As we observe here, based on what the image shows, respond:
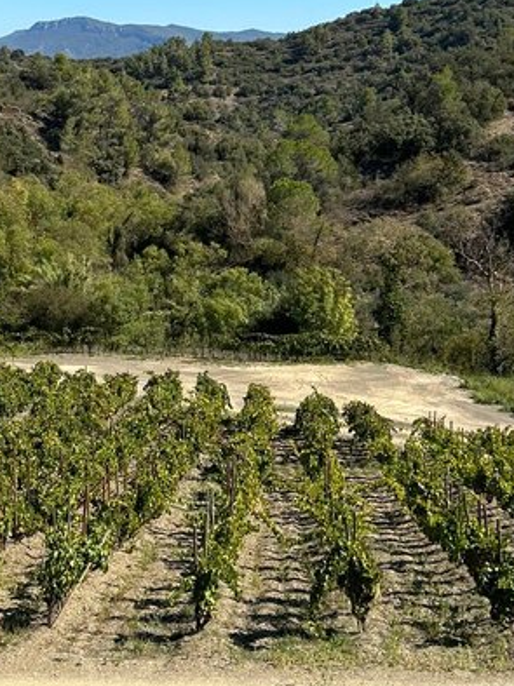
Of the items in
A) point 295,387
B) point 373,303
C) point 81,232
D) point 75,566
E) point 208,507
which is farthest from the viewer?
point 81,232

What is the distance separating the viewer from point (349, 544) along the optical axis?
63.2ft

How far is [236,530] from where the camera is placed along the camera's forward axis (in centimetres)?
2119

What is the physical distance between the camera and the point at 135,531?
22376 millimetres

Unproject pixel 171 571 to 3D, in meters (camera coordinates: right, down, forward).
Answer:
(-1.95, 5.00, 21.34)

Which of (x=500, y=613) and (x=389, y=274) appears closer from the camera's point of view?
(x=500, y=613)

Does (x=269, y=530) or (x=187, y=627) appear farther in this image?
(x=269, y=530)

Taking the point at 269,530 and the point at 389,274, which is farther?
the point at 389,274

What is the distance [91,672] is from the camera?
52.5 feet

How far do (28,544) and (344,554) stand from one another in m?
7.97

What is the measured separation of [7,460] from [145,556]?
19.0 feet

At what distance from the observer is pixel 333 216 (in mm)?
71645

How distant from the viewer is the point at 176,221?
66.6 meters

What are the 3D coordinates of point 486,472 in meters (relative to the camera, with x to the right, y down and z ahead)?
(5.94, 3.31, 26.20)

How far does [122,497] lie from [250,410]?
427 inches

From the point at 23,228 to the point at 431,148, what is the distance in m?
38.4

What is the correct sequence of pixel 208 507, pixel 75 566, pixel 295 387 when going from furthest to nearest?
pixel 295 387
pixel 208 507
pixel 75 566

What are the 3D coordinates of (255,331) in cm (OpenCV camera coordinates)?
(-19, -70, 5101)

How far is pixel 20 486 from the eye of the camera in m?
25.1

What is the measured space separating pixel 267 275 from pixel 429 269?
391 inches

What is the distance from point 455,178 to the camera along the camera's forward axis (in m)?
73.9

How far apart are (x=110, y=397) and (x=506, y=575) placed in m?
20.2

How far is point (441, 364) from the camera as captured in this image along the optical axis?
4741cm
